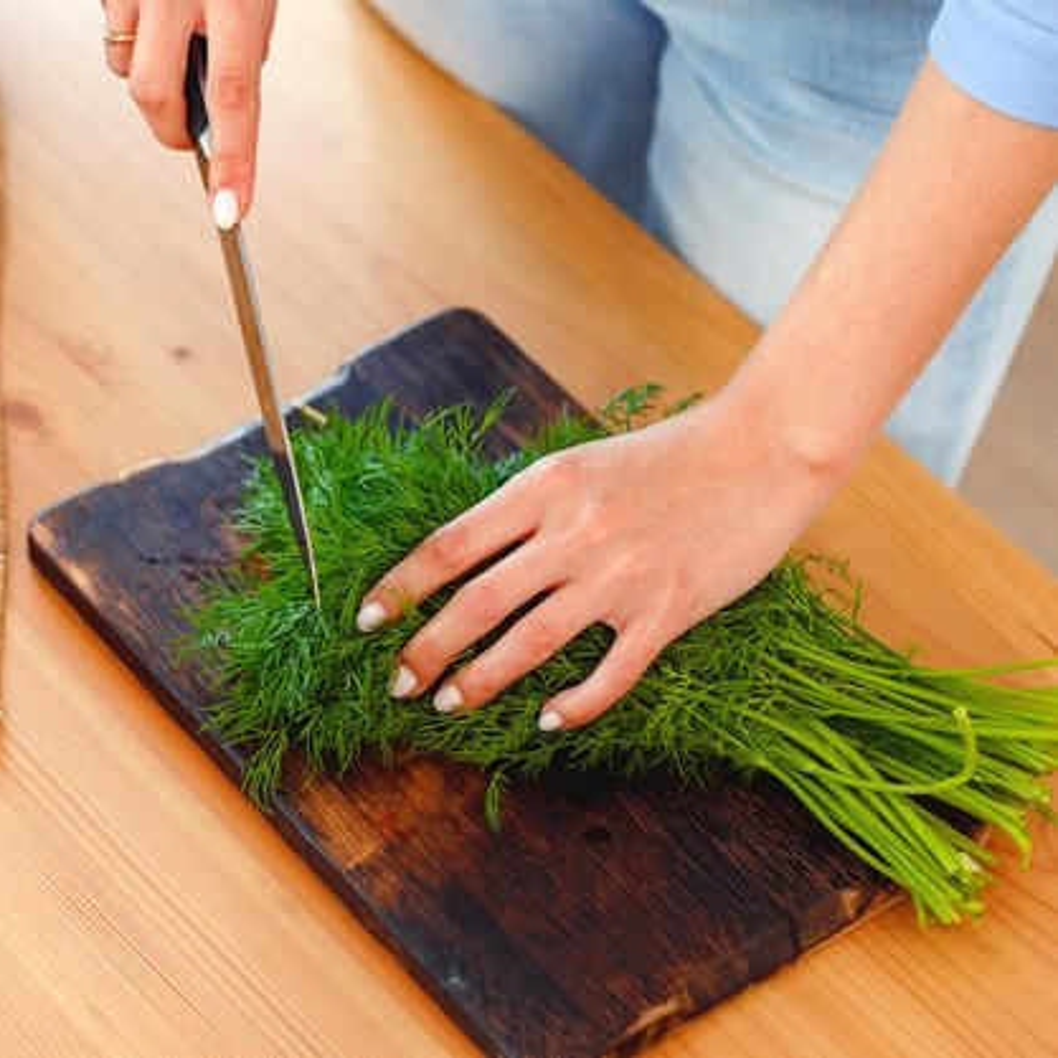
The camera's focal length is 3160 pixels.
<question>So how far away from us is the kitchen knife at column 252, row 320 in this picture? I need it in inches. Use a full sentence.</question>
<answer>From the lens, the kitchen knife at column 252, row 320 is about 45.3 inches away.</answer>
